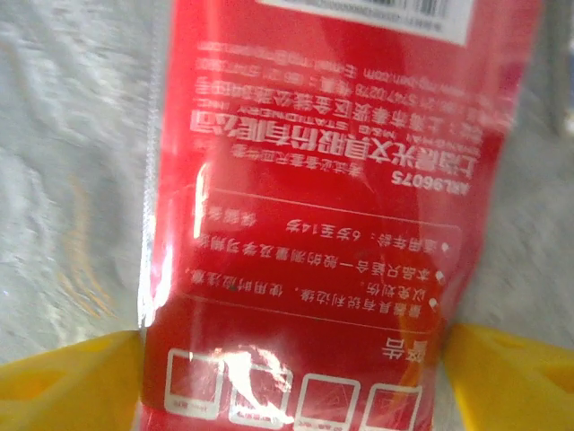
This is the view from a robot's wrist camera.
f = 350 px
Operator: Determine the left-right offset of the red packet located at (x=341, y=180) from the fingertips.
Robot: 0.9 centimeters right
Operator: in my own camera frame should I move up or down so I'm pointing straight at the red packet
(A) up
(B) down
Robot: A
